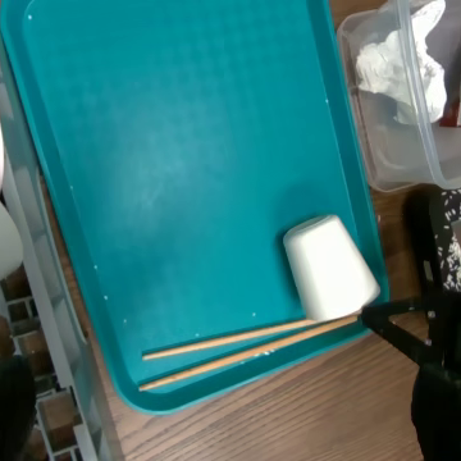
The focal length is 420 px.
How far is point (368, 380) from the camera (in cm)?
47.6
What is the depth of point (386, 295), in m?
0.453
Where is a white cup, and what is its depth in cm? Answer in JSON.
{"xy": [336, 282], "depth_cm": 38.4}
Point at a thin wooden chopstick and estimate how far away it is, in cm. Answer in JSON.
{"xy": [233, 357], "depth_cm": 42.2}
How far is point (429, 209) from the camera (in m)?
0.453
